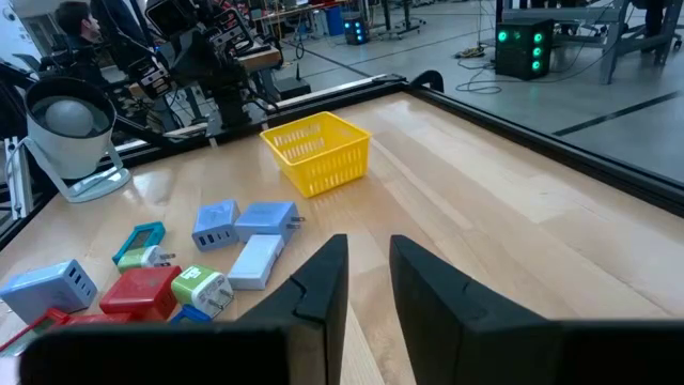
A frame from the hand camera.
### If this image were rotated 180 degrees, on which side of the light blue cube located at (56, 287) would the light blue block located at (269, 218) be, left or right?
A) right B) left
B

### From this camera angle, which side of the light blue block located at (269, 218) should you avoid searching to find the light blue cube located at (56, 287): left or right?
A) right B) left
A

